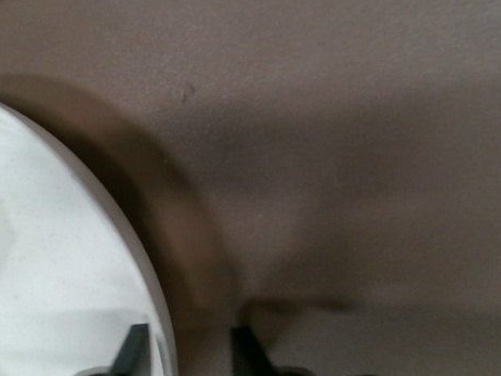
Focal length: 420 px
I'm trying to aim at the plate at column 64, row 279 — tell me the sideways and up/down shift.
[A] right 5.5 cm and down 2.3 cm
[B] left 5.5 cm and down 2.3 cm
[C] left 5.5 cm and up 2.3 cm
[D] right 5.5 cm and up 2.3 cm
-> C
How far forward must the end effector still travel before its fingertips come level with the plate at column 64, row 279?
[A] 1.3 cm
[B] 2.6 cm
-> A
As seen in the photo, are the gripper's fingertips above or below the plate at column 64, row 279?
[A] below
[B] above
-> A
